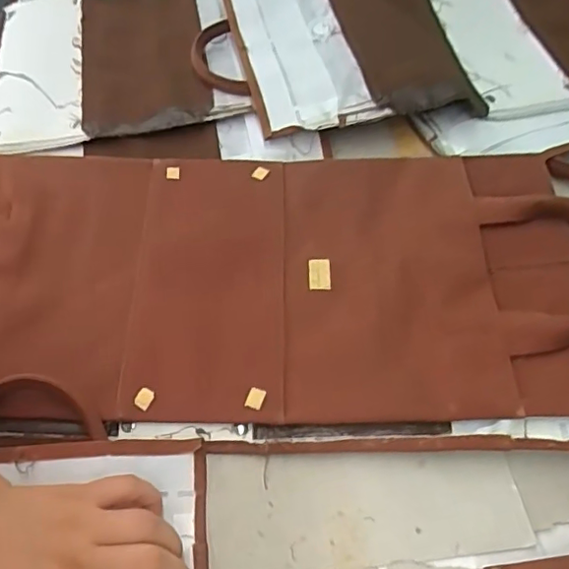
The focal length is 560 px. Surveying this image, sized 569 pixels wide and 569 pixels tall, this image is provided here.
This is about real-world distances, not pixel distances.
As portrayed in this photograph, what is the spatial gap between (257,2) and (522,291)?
15.61 inches

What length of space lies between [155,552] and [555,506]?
24.0cm

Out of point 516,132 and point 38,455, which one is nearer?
point 38,455

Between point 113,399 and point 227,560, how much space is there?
12.4 centimetres

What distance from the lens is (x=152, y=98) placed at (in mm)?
568

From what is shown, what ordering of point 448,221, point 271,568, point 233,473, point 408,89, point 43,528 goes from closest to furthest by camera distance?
point 43,528 < point 271,568 < point 233,473 < point 448,221 < point 408,89

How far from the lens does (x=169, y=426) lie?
0.352 meters

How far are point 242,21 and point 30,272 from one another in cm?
34.6

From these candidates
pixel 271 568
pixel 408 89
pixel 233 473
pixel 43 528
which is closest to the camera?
pixel 43 528

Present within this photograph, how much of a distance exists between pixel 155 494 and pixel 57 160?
29.8cm

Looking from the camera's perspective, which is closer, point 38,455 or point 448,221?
point 38,455

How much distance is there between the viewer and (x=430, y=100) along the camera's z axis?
496 millimetres

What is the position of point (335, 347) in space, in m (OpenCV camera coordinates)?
(0.034, 0.044, 0.381)

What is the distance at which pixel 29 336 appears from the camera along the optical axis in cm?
37.6

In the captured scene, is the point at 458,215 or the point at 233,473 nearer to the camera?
the point at 233,473

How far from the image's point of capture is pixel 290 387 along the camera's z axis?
36.3 centimetres

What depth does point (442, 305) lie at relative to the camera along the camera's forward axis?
398mm

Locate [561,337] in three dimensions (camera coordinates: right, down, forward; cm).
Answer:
(17.9, 3.5, 37.6)

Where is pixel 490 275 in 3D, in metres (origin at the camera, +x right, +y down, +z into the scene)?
(0.145, -0.006, 0.409)

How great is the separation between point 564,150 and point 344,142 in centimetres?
18.2

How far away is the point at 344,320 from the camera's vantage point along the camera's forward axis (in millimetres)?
396

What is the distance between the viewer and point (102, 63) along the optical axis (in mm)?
585

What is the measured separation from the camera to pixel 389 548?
0.323 metres
